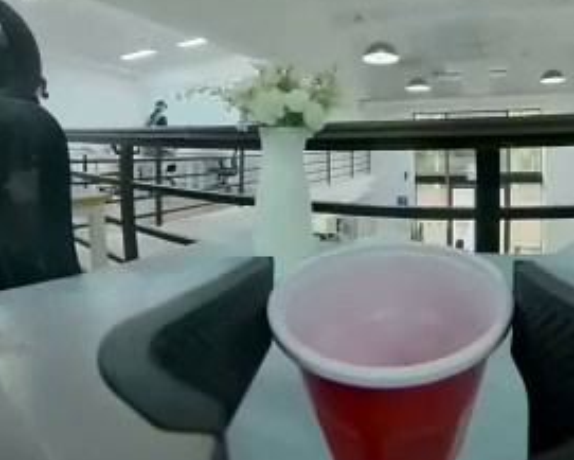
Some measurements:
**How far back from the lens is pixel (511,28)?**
4.336 metres

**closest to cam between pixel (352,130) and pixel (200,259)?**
Pixel (200,259)

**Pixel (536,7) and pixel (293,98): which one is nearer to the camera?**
Pixel (293,98)

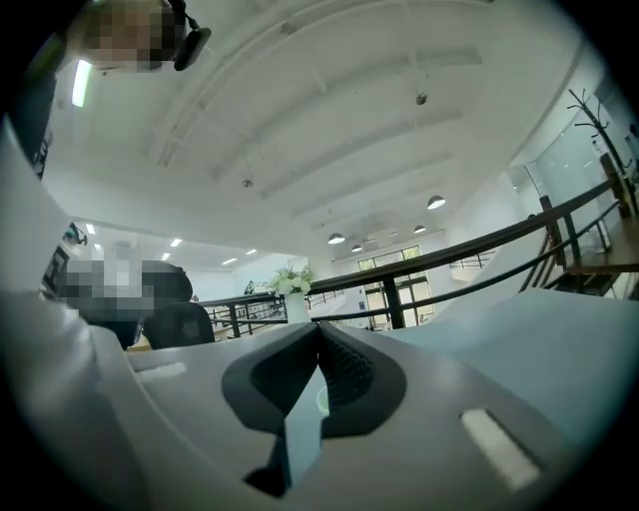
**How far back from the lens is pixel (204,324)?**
0.421 metres

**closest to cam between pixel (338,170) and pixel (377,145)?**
Pixel (377,145)

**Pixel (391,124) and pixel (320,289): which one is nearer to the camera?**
Pixel (320,289)

